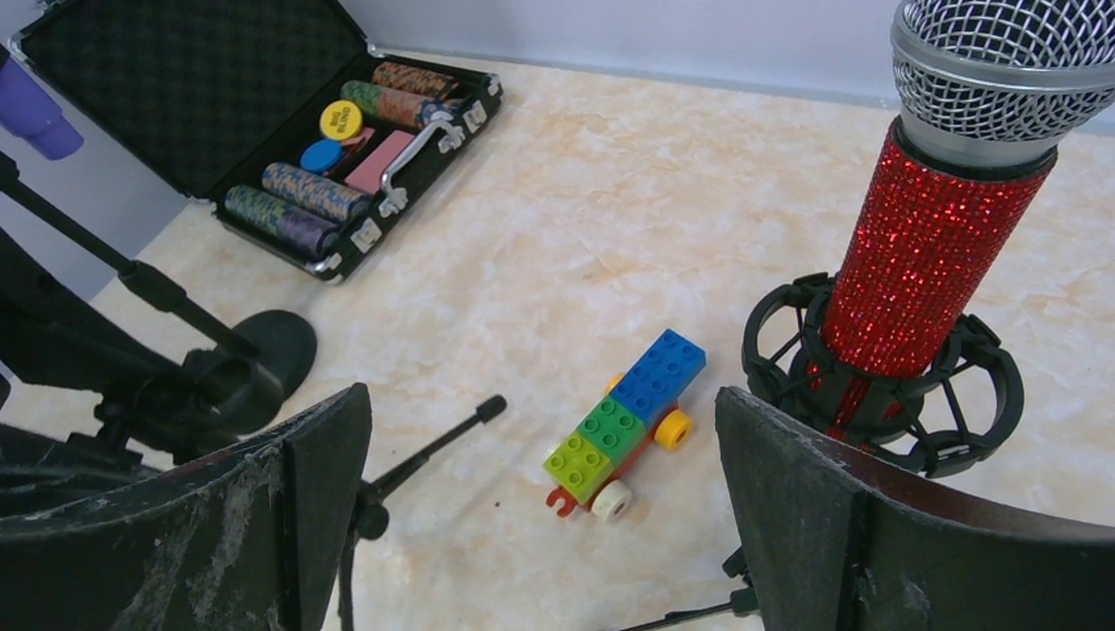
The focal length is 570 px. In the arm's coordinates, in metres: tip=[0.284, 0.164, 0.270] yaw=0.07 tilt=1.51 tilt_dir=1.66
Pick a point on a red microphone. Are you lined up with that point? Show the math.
Red microphone: at (921, 263)
Spot straight below the gripper: (647, 595)
Gap right in the picture ≈ 0.108 m
Gap up in the picture ≈ 0.037 m
Picture right, in the arm's axes = (cos(yaw), sin(yaw)) = (cos(0.07), sin(0.07)) = (0.998, 0.070)
Picture up, in the arm's axes = (-sin(yaw), cos(yaw)) = (-0.070, 0.998)
Move = gap right × picture right + gap up × picture up = 0.108 × (0.998, 0.070) + 0.037 × (-0.070, 0.998) = (0.105, 0.044) m
New position = tip + move = (0.284, 0.164) + (0.105, 0.044) = (0.389, 0.208) m
Distance to move = √(0.105² + 0.044²) = 0.114 m
Lined up (within 0.02 m)? 0.114 ≥ 0.02, so no
